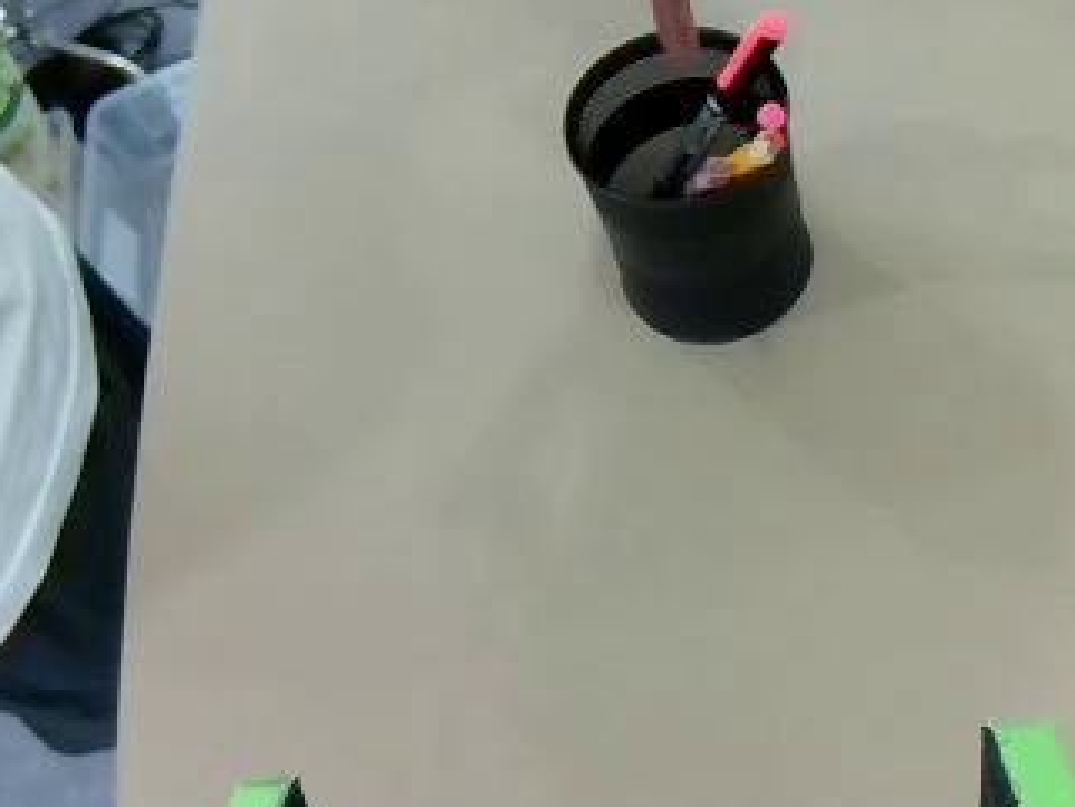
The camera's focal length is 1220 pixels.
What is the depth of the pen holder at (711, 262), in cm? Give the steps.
Real span ≈ 12.5 cm
Edges: (637, 42), (754, 334)
Apparent span = √((754 - 637)² + (334 - 42)²) = 315 px
Depth = focal length · real span / apparent span = 1220 · 12.5 / 315 = 48.4 cm
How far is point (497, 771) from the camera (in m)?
0.443
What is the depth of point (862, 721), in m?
0.422
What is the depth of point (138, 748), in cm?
47.8
